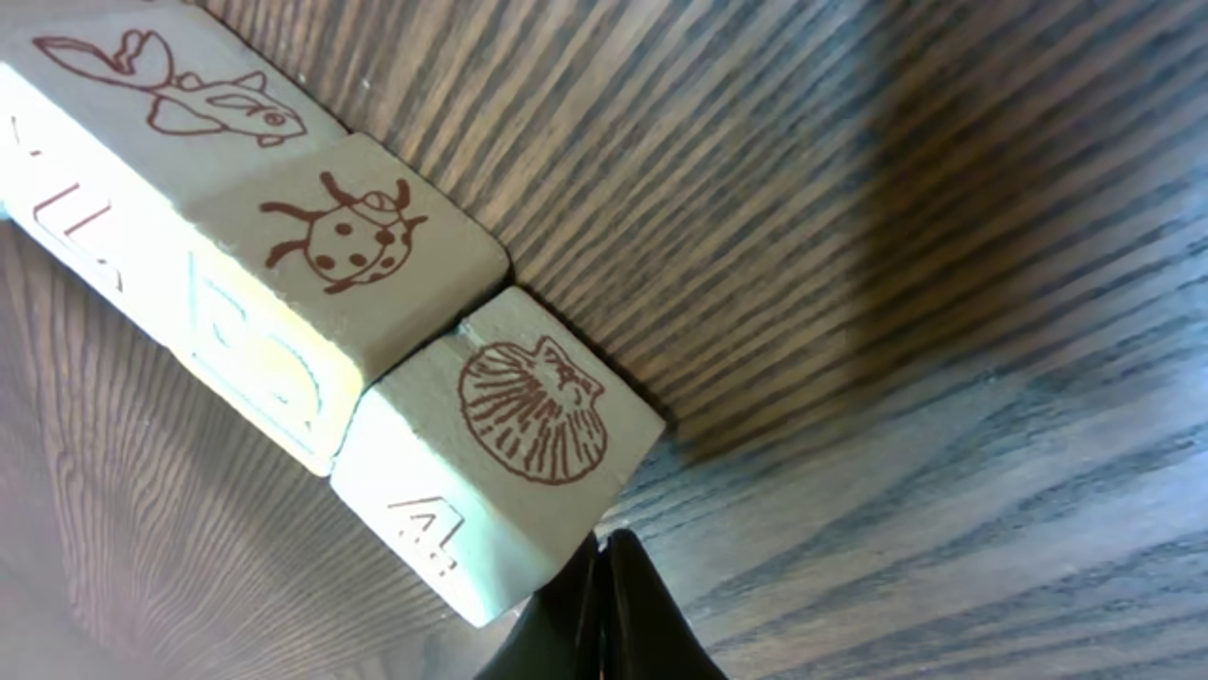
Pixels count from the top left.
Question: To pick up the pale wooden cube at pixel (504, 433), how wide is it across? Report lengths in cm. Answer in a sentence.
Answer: The width across the pale wooden cube at pixel (504, 433) works out to 3.8 centimeters.

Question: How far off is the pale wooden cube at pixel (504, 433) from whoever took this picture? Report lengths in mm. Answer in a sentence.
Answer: Relative to the camera, the pale wooden cube at pixel (504, 433) sits at a depth of 78 millimeters.

